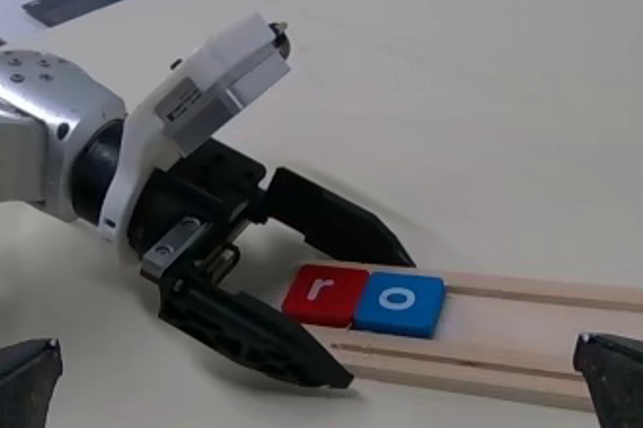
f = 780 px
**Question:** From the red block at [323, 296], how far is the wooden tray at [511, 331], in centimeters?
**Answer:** 7.4 centimeters

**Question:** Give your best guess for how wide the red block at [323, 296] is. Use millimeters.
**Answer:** 29 millimeters

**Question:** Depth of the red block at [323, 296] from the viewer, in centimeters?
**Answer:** 31.8 centimeters

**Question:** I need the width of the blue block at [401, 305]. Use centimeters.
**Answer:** 3.1 centimeters

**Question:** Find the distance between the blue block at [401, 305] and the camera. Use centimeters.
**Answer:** 30.6 centimeters

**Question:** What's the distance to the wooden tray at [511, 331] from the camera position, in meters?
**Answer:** 0.292 meters

